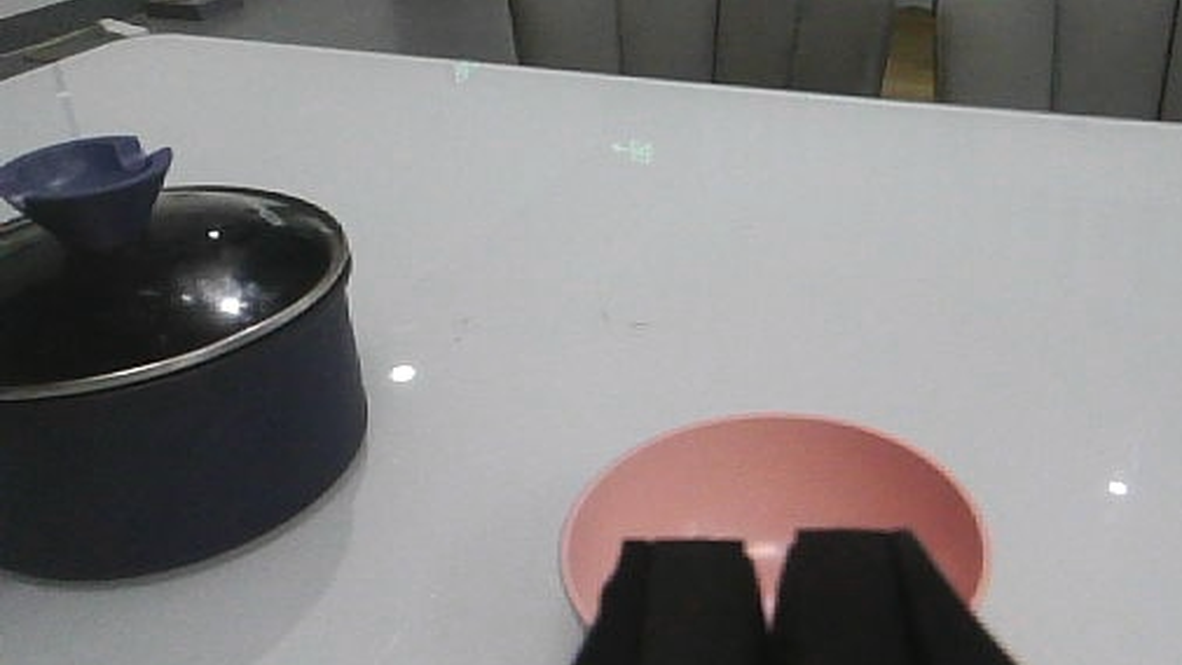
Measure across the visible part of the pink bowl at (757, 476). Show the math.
Real size ≈ 13.6 cm
Edge pixels: (567, 523), (971, 503)
Size in pixels = √((971 - 567)² + (523 - 503)²) = 404 px
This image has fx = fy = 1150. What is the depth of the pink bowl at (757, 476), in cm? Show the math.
Distance = focal length · real size / size in pixels = 1150 · 13.6 / 404 = 38.7 cm
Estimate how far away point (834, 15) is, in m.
1.307
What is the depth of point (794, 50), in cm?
137.6
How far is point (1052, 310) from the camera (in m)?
0.616
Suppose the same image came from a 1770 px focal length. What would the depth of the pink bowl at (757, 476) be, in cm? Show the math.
Distance = focal length · real size / size in pixels = 1770 · 13.6 / 404 = 59.6 cm
